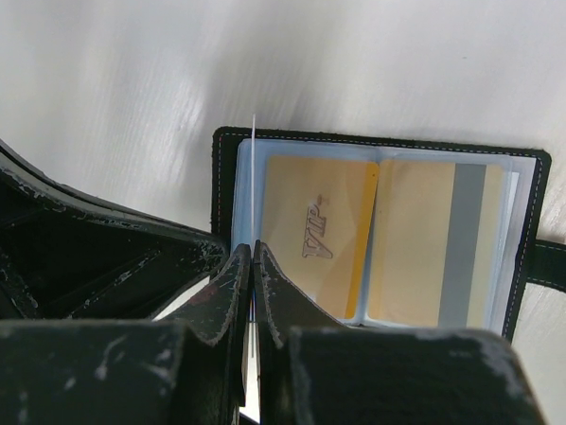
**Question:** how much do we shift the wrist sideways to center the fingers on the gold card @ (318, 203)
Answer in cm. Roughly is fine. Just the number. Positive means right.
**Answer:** 3

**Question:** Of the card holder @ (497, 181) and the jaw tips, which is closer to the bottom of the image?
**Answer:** the jaw tips

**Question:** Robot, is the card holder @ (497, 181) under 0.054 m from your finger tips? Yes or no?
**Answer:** no

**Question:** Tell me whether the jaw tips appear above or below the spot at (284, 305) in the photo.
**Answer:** above

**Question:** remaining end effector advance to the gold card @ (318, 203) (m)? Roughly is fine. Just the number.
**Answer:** 0.04

